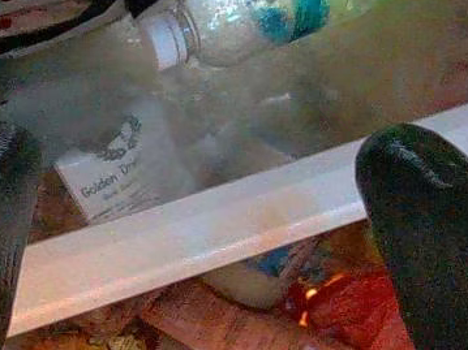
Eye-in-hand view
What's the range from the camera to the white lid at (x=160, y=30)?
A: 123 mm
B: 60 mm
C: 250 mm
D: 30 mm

C

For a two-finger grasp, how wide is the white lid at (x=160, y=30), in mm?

19 mm

